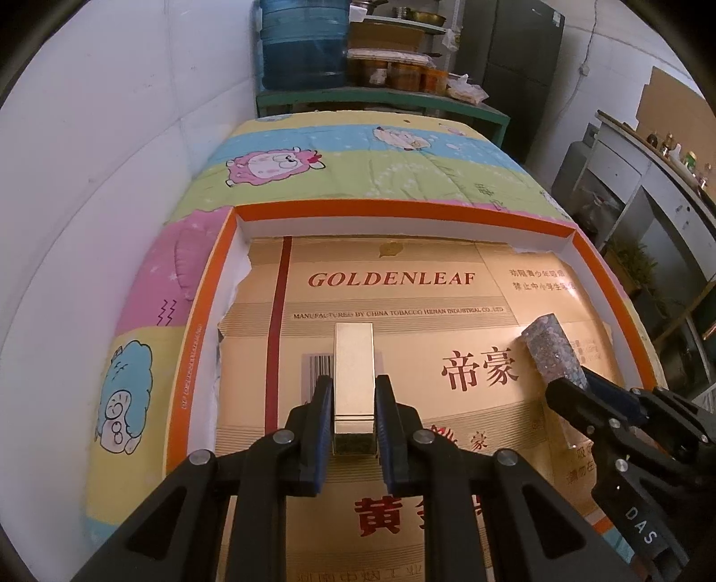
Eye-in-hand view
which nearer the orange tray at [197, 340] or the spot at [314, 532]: spot at [314, 532]
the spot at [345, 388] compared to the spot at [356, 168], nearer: spot at [345, 388]
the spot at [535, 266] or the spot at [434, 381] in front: spot at [434, 381]
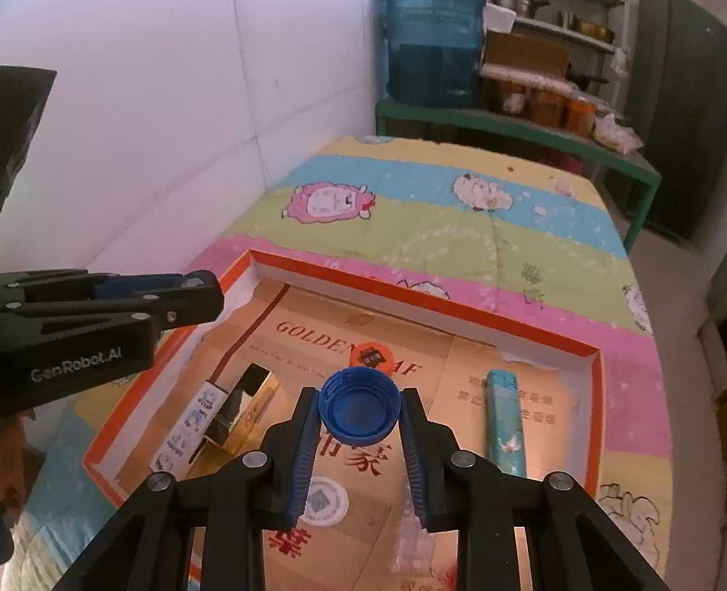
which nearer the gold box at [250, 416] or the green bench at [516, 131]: gold box
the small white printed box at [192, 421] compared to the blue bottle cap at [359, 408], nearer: blue bottle cap
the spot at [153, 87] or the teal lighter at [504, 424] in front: teal lighter at [504, 424]
